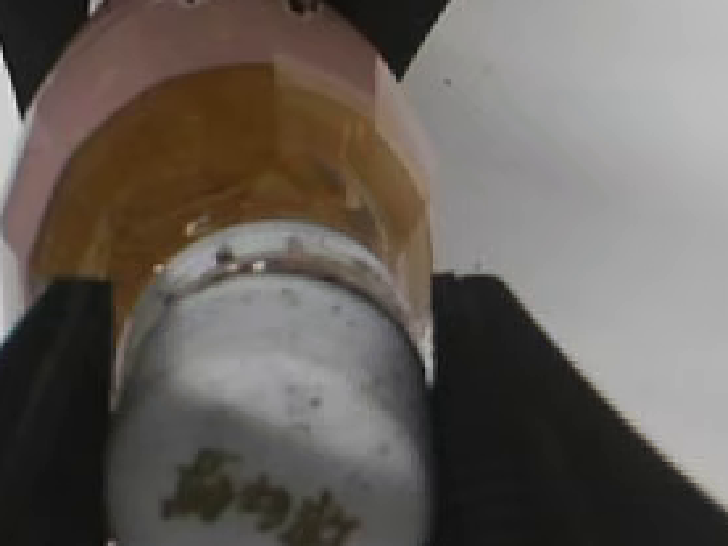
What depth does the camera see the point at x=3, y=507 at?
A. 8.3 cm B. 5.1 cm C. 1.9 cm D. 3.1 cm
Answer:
A
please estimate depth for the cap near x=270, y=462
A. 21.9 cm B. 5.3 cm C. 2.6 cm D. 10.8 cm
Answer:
D
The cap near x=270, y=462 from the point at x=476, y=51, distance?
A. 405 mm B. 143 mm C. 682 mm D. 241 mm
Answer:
D
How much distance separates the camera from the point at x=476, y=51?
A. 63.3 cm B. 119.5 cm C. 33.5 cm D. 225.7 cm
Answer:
C
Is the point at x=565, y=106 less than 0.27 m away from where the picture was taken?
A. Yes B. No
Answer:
B
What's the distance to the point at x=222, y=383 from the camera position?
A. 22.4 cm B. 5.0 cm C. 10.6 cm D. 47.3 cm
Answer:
C
